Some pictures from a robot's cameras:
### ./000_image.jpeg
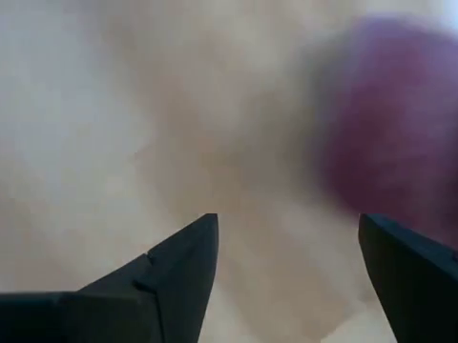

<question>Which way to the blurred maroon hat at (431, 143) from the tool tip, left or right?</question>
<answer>In the photo, the blurred maroon hat at (431, 143) is found to the right of the gripper.</answer>
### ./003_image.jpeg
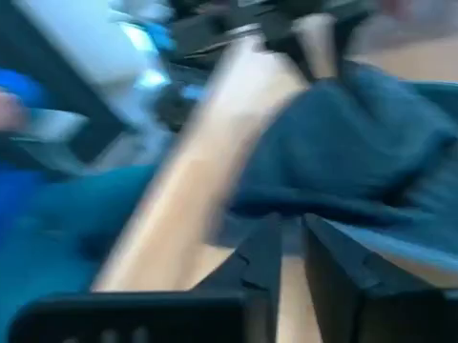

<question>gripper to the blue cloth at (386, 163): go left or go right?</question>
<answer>Relative to my fingers, the blue cloth at (386, 163) is on my right.</answer>
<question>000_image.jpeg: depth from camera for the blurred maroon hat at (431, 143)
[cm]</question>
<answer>The camera is separated from the blurred maroon hat at (431, 143) by 16.7 centimetres.</answer>
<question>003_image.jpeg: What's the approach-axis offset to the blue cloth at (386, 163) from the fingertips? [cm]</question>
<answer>Looking down the gripper's axis, the fingertips are behind the blue cloth at (386, 163) by 8.3 centimetres.</answer>
